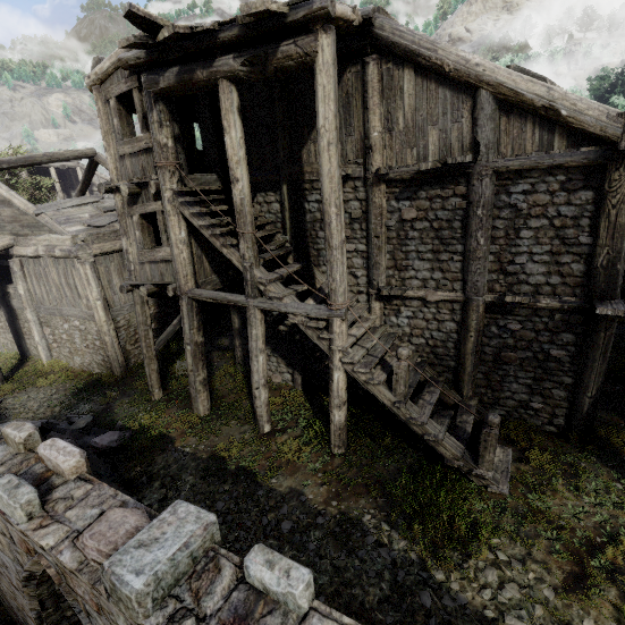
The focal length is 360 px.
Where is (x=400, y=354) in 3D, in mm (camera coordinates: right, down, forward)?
(1884, 903, 7668)

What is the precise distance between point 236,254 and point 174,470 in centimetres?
591

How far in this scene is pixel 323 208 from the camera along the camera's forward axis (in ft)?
24.6

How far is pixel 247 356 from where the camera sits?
12.8 m

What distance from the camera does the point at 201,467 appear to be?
368 inches

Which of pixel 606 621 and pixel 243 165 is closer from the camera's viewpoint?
pixel 606 621

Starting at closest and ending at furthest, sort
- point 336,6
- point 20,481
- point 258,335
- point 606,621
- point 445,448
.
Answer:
1. point 20,481
2. point 606,621
3. point 336,6
4. point 445,448
5. point 258,335

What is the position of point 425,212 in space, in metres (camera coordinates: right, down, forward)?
(2.70, -2.35, 8.71)

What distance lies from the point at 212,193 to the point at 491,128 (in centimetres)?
720

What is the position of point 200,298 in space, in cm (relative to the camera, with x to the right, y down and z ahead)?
(-305, -35, 991)

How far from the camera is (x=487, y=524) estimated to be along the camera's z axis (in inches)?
271

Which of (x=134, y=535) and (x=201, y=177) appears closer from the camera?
(x=134, y=535)

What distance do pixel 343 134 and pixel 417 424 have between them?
7095mm

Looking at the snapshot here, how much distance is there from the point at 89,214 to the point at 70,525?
14387 mm

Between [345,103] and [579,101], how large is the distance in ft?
15.4

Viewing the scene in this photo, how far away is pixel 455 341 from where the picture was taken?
30.1ft

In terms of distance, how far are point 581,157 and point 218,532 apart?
28.2 ft

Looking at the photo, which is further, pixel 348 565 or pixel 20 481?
pixel 348 565

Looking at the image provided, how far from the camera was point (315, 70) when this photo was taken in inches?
267

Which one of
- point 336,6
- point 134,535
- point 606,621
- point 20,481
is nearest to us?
point 134,535

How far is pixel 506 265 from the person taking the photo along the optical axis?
8.16 metres

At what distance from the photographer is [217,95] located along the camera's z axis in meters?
10.3

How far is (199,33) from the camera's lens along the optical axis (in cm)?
727
